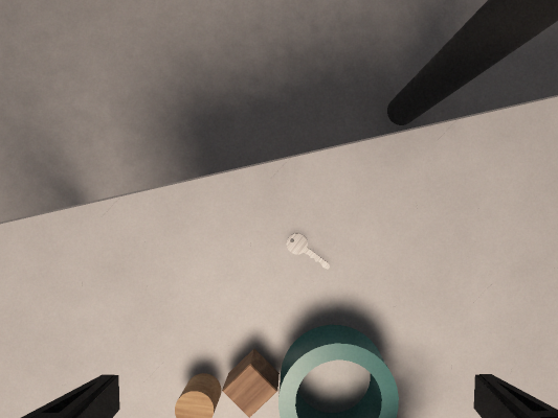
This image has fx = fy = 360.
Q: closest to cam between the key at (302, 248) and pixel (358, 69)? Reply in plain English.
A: The nearer one is the key at (302, 248).
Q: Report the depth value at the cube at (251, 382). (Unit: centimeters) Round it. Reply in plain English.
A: About 32 centimetres.
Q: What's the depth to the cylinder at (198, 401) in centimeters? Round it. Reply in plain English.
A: I'd say 33 centimetres.
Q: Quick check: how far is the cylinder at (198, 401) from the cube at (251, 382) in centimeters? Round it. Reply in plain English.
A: Approximately 5 centimetres.
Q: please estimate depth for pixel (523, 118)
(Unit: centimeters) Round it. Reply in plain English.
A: 34 centimetres.
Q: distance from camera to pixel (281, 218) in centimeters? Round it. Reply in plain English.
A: Somewhere near 36 centimetres.
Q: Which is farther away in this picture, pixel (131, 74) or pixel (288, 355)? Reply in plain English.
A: The more distant is pixel (131, 74).
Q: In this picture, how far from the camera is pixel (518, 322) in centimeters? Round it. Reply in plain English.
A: That's 35 centimetres.
